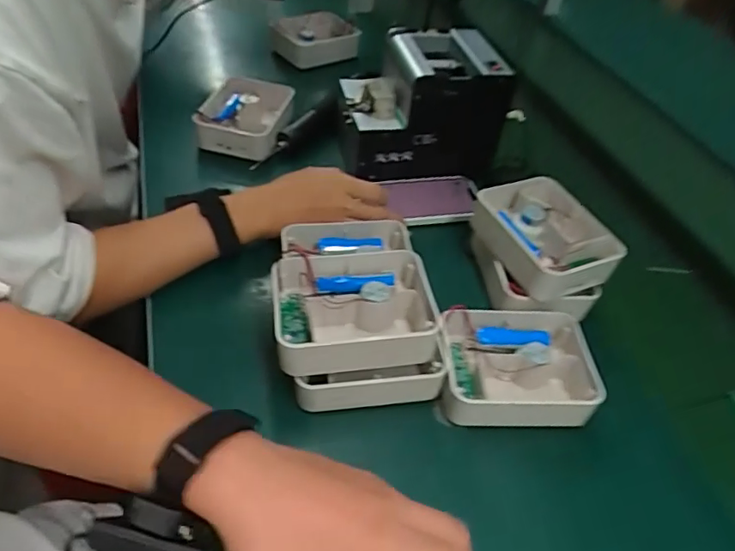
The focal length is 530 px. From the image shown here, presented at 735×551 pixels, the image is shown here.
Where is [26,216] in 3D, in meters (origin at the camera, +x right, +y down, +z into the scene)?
(-0.252, -0.043, 0.394)

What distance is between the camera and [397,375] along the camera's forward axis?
43.2 cm

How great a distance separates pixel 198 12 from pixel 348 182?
0.518 metres

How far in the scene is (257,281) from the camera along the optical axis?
1.805 feet

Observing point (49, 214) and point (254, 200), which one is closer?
point (49, 214)

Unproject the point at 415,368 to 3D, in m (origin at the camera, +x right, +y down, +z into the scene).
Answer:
(0.039, 0.075, 0.432)

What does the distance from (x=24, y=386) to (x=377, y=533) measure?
0.770 ft

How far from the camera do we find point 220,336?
0.583 meters

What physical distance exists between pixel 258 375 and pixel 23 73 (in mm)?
376

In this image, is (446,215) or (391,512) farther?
(446,215)

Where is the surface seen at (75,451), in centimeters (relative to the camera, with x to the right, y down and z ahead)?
(-18.6, 11.3, 34.0)

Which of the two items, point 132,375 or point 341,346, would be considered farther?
point 341,346

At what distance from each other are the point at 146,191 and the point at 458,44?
0.462 m

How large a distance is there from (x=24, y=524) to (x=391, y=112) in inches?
21.23

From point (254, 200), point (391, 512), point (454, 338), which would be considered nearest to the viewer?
point (391, 512)

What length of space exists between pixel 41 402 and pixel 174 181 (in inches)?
17.80

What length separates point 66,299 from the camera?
1.425ft

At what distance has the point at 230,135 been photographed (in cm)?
65.9

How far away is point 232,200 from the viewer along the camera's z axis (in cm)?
55.9

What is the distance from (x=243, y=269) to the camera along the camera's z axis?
0.545m

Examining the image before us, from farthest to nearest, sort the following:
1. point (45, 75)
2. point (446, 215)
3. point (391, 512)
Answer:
point (446, 215)
point (45, 75)
point (391, 512)

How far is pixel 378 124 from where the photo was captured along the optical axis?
0.621 m

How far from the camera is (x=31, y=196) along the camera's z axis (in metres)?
0.395
